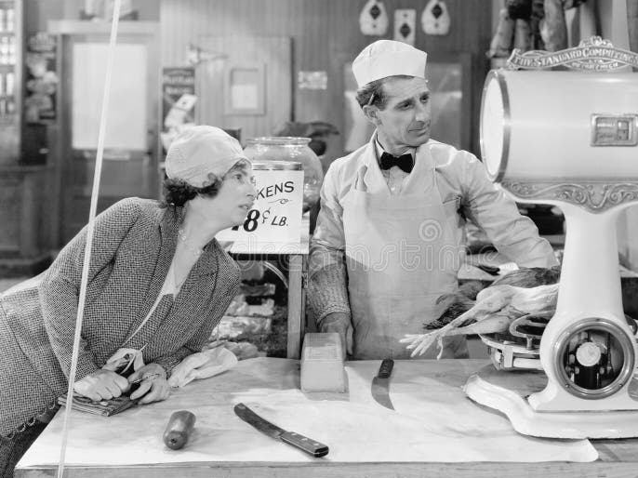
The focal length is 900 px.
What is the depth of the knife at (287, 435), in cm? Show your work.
Opposite edges: (233, 408), (326, 455)
Real size across the line of sight ~ 19.5 cm
Size in the image = sqrt((326 - 233)**2 + (455 - 408)**2) = 104 px
Distance from the camera = focal length * real size / size in the image = 900 * 19.5 / 104 = 168.8 cm
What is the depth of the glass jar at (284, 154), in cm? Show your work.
Opposite edges: (249, 140), (315, 203)
Real size across the line of sight ~ 26.8 cm
Size in the image = sqrt((315 - 249)**2 + (203 - 140)**2) = 91 px
Distance from the camera = focal length * real size / size in the image = 900 * 26.8 / 91 = 265.1 cm
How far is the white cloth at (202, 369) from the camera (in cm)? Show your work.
Opposite edges: (167, 381), (237, 358)
Real size across the line of sight ~ 17.3 cm
Size in the image = sqrt((237 - 167)**2 + (381 - 358)**2) = 74 px
Distance from the camera = focal length * real size / size in the image = 900 * 17.3 / 74 = 210.4 cm
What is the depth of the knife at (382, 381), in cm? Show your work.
Opposite edges: (388, 358), (387, 408)
Real size across the line of sight ~ 11.3 cm
Size in the image = sqrt((388 - 387)**2 + (408 - 358)**2) = 50 px
Distance from the camera = focal length * real size / size in the image = 900 * 11.3 / 50 = 203.4 cm
